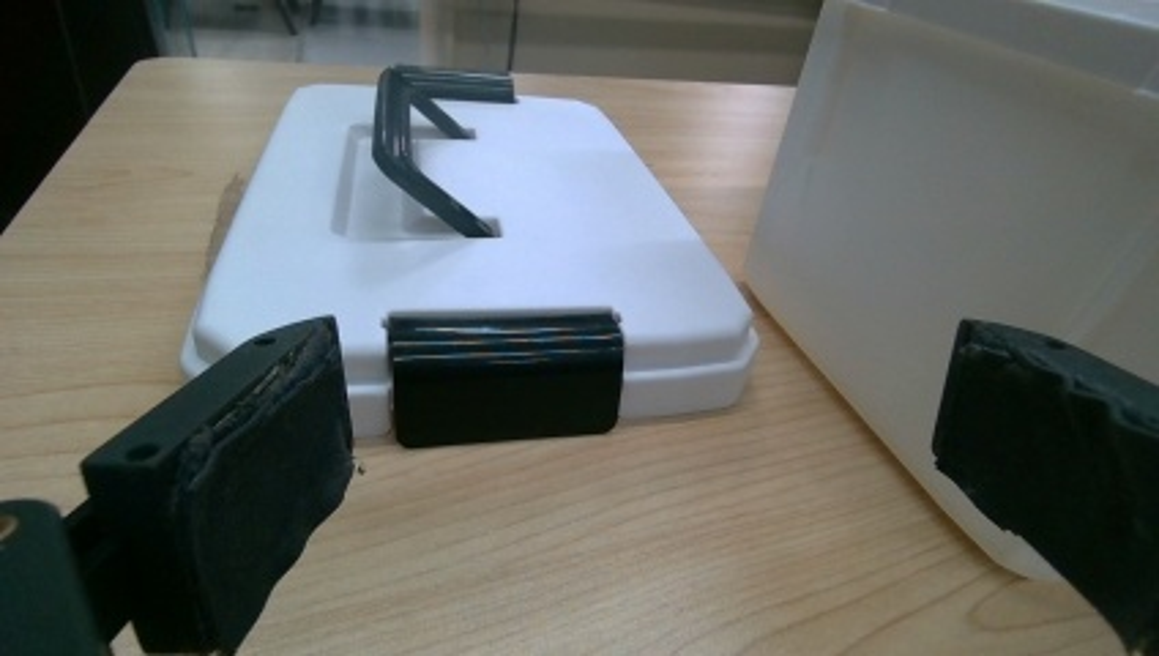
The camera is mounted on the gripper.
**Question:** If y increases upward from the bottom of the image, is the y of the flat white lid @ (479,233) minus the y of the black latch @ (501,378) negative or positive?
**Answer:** positive

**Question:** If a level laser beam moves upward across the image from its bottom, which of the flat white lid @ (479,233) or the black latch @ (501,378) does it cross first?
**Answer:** the black latch

